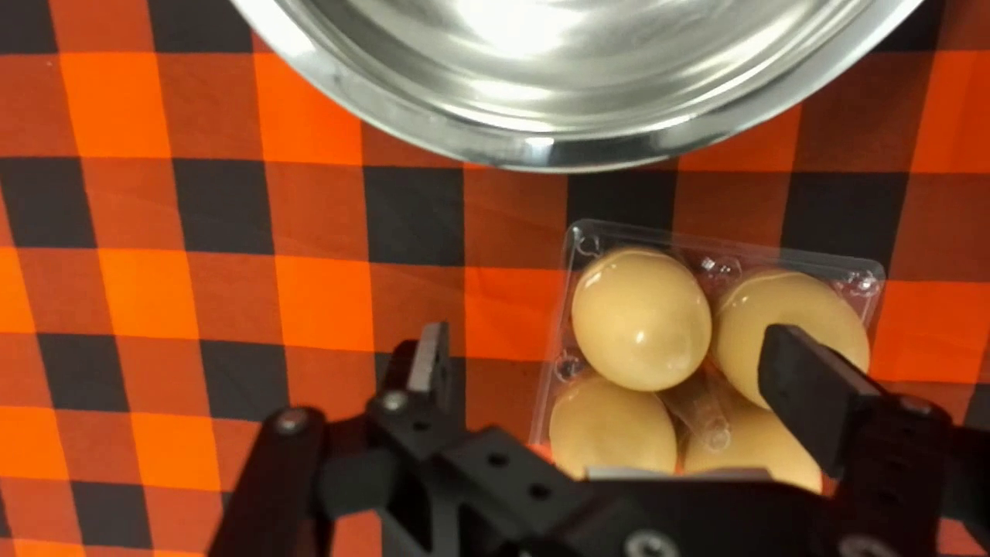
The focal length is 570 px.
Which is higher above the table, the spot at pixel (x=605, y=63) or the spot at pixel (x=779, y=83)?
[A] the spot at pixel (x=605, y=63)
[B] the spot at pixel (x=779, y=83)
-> [B] the spot at pixel (x=779, y=83)
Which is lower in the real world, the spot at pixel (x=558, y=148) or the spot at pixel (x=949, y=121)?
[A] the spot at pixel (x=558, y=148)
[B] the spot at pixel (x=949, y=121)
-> [B] the spot at pixel (x=949, y=121)
